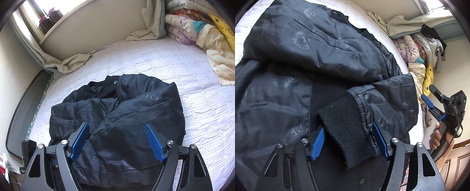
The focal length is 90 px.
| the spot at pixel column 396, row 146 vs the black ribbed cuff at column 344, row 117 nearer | spot at pixel column 396, row 146 |
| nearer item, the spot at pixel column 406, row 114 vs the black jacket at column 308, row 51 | black jacket at column 308, row 51 |
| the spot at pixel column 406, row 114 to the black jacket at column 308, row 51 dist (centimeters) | 21 |
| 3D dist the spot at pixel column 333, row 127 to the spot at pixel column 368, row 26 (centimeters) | 54 |
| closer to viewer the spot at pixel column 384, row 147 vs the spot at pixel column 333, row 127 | spot at pixel column 384, row 147 |
